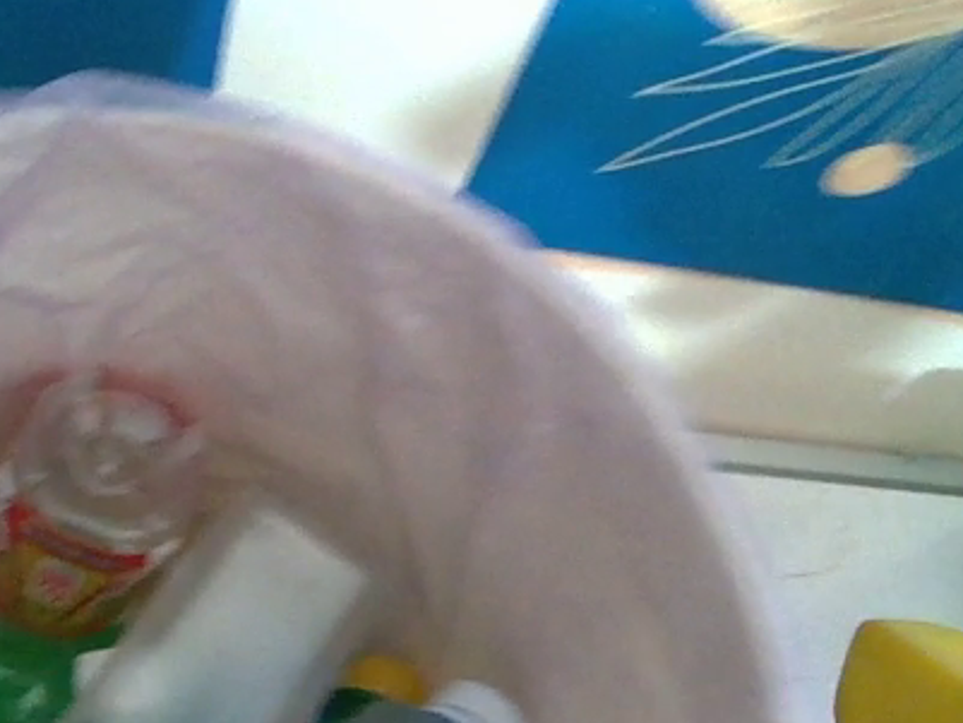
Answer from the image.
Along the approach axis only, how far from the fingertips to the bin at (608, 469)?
Looks like 125 millimeters.
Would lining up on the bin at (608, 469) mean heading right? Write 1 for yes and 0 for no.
1
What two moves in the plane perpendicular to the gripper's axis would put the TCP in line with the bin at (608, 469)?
Move the gripper 62 millimeters right and 61 millimeters down.
